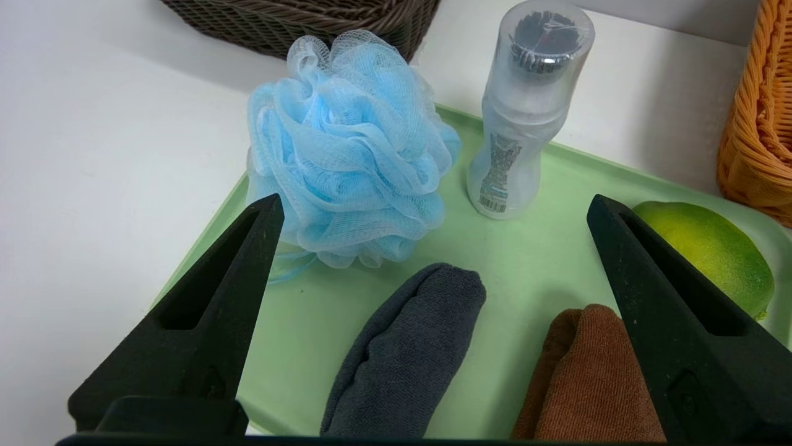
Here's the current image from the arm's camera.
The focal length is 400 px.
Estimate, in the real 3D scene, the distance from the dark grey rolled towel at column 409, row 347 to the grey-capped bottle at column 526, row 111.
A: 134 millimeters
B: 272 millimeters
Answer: A
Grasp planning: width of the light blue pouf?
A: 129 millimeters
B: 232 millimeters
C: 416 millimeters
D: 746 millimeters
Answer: A
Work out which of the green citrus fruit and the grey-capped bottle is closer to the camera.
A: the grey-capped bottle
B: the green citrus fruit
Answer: A
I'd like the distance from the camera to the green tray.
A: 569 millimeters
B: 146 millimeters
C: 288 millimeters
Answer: C
